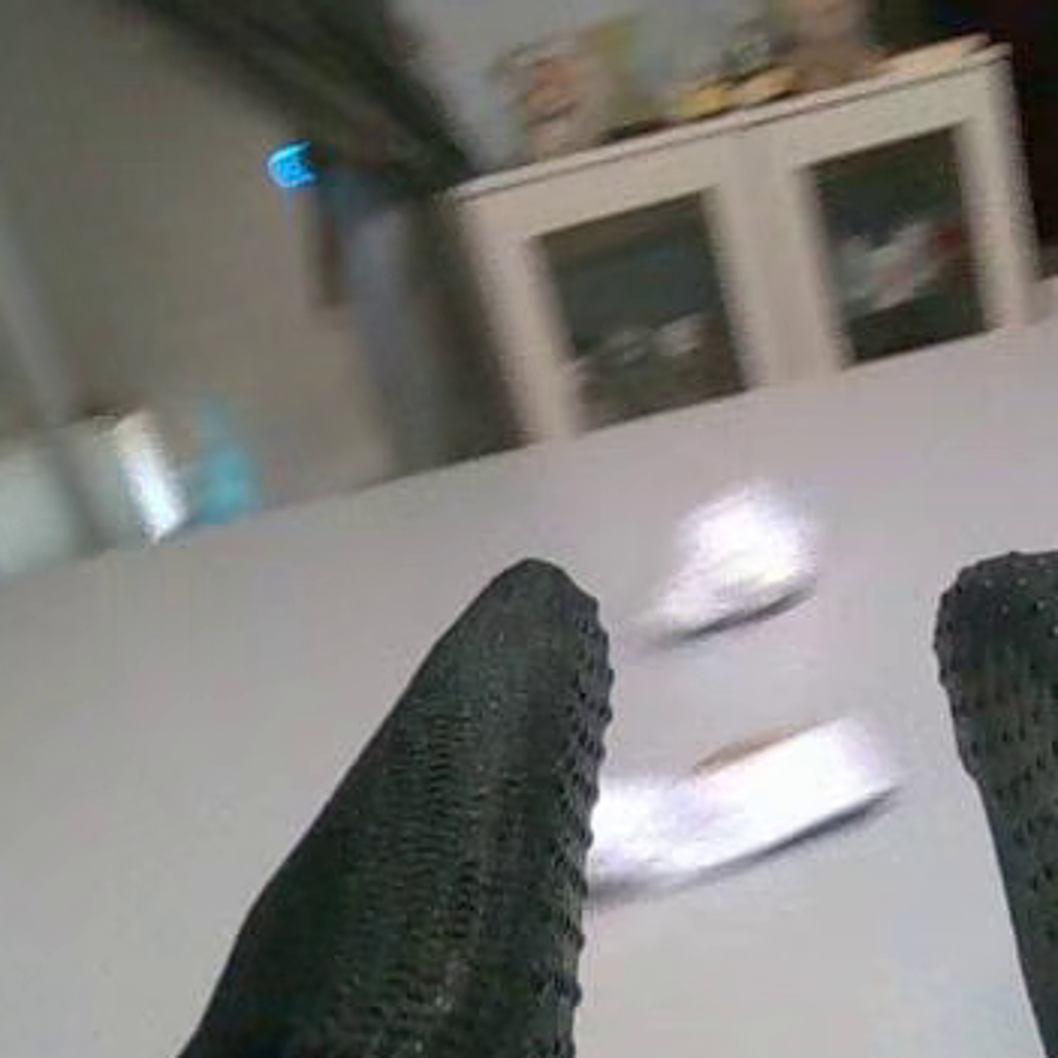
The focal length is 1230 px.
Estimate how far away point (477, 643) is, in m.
0.08
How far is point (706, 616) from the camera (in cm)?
44.0
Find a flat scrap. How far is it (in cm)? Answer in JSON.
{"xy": [749, 803], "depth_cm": 31.5}
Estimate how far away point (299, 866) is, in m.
0.07
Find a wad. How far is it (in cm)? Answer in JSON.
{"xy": [727, 562], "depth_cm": 44.7}
